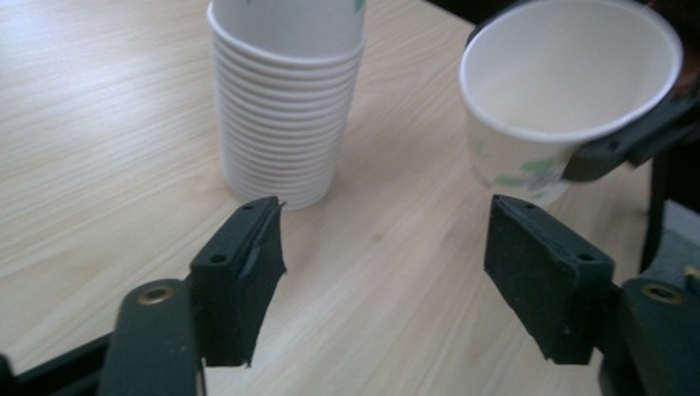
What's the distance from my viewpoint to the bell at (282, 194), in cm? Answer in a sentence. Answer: I don't see any bell in this image.
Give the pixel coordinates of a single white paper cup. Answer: (543, 99)
